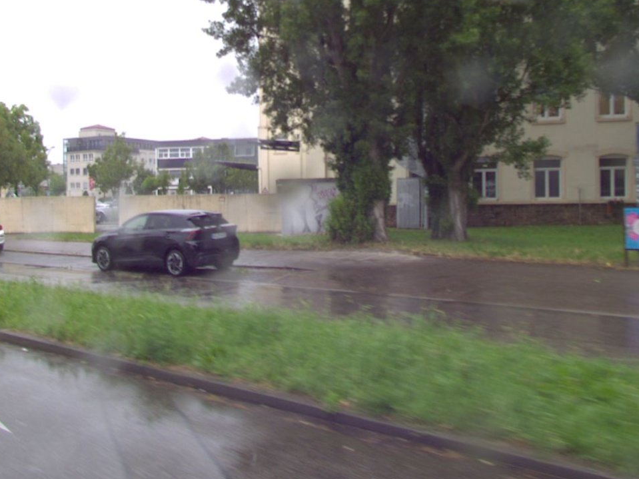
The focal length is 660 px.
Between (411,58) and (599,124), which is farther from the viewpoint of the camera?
(599,124)

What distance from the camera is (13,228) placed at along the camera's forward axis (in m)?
32.7

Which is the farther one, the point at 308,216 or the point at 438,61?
the point at 308,216

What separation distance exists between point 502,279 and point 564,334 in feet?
71.0

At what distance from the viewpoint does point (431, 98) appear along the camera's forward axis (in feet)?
58.8

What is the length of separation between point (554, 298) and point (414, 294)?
2.28m

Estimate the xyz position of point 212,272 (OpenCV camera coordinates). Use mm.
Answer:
(-2588, 772, 15842)

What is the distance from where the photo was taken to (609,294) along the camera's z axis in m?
11.9

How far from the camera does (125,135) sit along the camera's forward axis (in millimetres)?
40086

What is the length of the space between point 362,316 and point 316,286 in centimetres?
602

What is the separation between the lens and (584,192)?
33.3 m

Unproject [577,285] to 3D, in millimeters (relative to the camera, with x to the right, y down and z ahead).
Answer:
(4576, 781, 12684)

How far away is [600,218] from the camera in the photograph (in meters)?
33.3

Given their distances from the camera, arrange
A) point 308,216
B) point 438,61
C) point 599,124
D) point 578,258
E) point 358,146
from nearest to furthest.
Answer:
point 578,258 → point 438,61 → point 358,146 → point 308,216 → point 599,124

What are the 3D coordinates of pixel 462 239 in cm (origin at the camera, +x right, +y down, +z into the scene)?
(418, -2, 2054)

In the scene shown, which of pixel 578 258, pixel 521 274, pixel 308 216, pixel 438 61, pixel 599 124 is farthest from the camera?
pixel 599 124

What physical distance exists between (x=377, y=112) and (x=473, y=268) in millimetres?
4768

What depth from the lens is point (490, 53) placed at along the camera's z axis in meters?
19.2

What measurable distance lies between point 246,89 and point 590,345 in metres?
21.5

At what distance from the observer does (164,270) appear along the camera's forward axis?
1540cm

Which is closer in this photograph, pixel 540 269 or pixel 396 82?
pixel 540 269

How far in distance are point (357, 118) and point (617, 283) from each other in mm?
8348

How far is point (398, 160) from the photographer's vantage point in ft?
66.2
